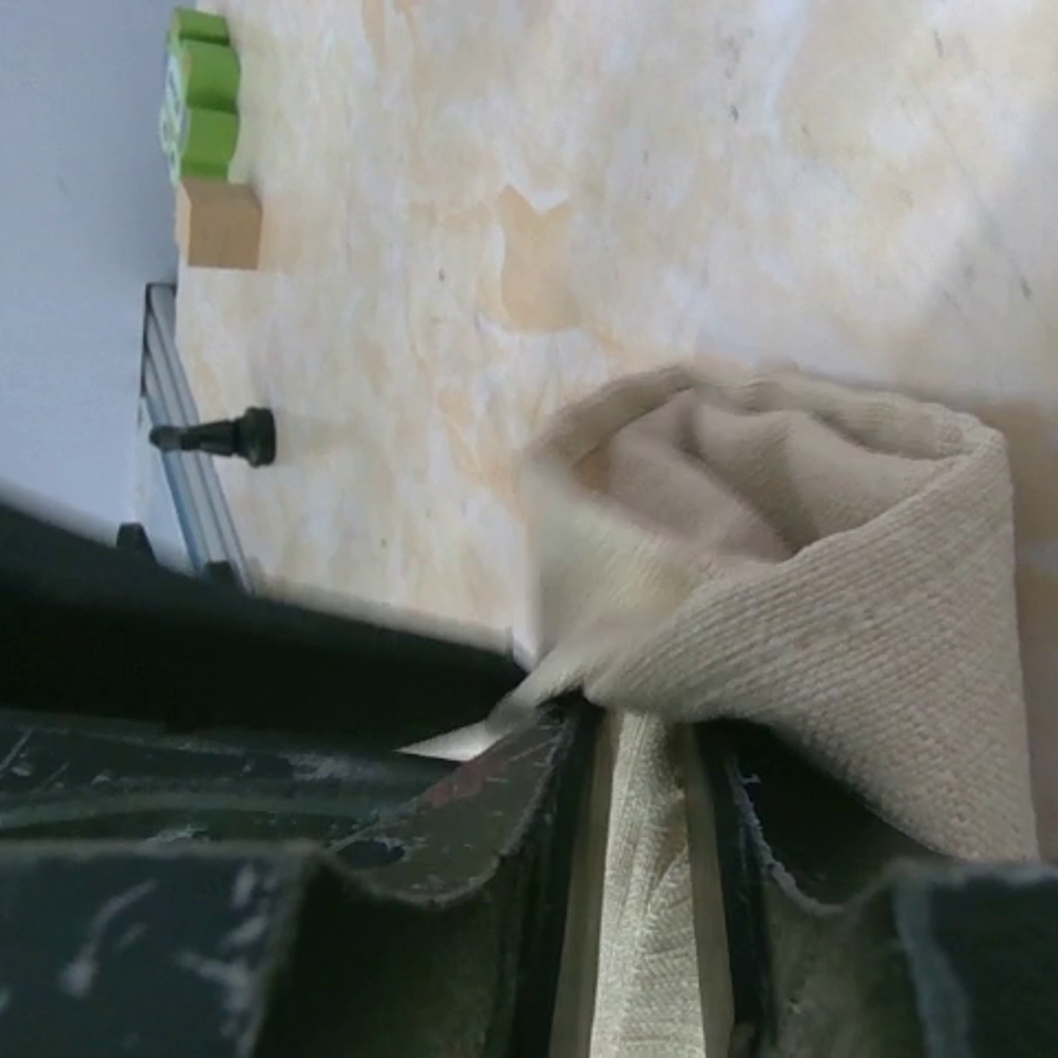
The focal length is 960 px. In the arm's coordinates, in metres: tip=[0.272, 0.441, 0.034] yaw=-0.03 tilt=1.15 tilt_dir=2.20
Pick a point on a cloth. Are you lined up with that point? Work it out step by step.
Cloth: at (772, 512)
Spot straight below the gripper: (647, 666)
Offset right in the picture ≈ 0.022 m
Offset up in the picture ≈ 0.025 m
Picture right, in the arm's axes = (cos(yaw), sin(yaw)) = (cos(-0.03), sin(-0.03)) = (1.000, -0.030)
Picture up, in the arm's axes = (-sin(yaw), cos(yaw)) = (0.030, 1.000)
Move = offset right × picture right + offset up × picture up = 0.022 × (1.000, -0.030) + 0.025 × (0.030, 1.000) = (0.023, 0.024) m
Goal = tip + move = (0.272, 0.441) + (0.023, 0.024) = (0.295, 0.465) m
Distance to move = √(0.023² + 0.024²) = 0.033 m
Lined up (within 0.02 m)? 0.033 ≥ 0.02, so no
